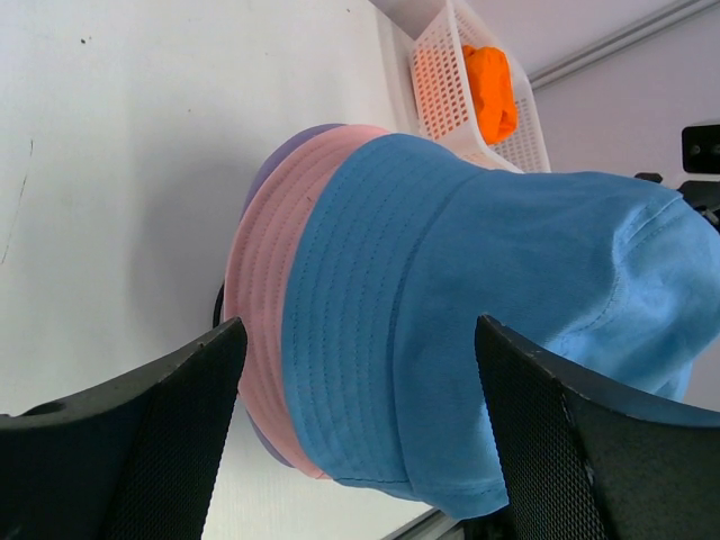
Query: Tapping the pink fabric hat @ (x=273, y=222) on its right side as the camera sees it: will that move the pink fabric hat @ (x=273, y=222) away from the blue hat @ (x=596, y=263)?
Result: yes
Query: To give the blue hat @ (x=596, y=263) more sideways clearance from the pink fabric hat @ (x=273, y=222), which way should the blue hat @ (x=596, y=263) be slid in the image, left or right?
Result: right
